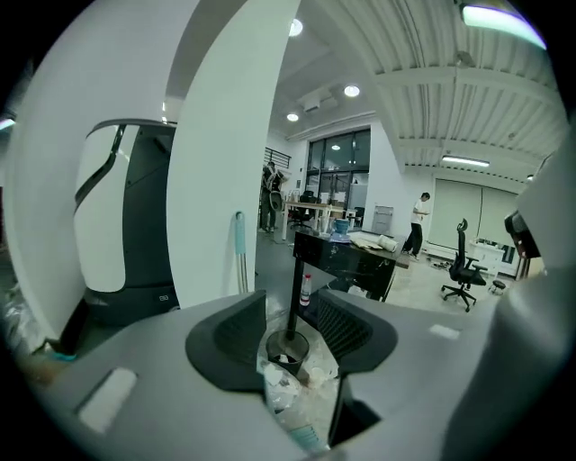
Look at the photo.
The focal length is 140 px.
Estimate depth: the teal-topped handle @ (238, 256). Round it. Spell it out.
Thirty-two centimetres.

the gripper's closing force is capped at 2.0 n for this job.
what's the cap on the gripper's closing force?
2.0 n

what's the gap in depth from the spot at pixel (214, 151) to the spot at pixel (310, 211)
Round it. Spell it out.
Three hundred sixty-one centimetres.

The spot at pixel (334, 247) is how far from the camera? Round it. Spell it out.
Fifty-six centimetres.

How far is it from the teal-topped handle @ (238, 256) over to the spot at pixel (310, 211)? Round it. Spell it out.
Three hundred sixty-three centimetres.

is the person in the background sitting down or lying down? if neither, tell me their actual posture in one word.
standing

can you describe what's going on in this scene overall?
it's a wide fisheye view of a bright, open workspace with tall walls and a ribbed ceiling. a gripper with dark fingers is in the foreground, and there's some plastic litter near it. further back there are desks, an office chair and a person standing.

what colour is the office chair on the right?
the office chair is black.

